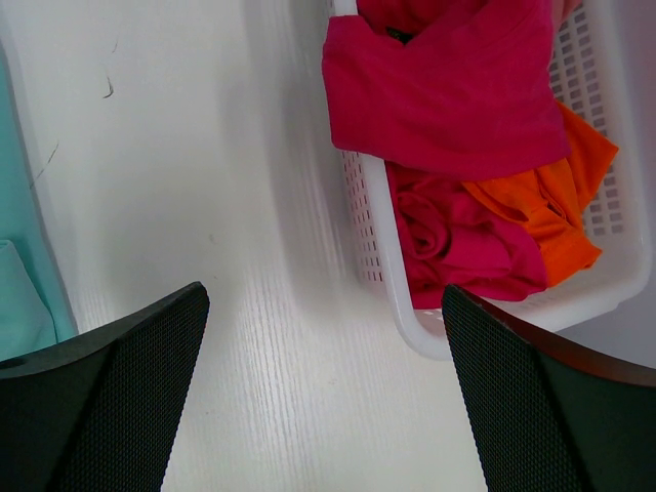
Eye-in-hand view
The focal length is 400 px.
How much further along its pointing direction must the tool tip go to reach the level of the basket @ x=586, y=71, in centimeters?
Around 26 centimeters to go.

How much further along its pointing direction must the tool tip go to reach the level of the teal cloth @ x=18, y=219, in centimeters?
Around 8 centimeters to go.

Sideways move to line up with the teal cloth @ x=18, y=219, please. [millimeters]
Close to 182 millimeters to the left.

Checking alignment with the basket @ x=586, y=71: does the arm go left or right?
The answer is right.

